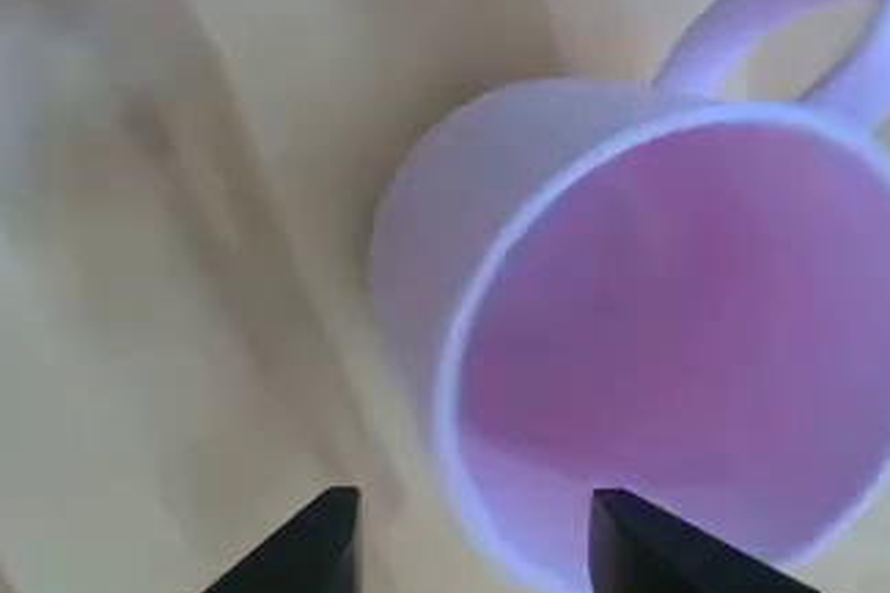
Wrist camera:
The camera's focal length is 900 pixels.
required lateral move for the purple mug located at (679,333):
right
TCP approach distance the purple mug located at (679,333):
10.2 cm
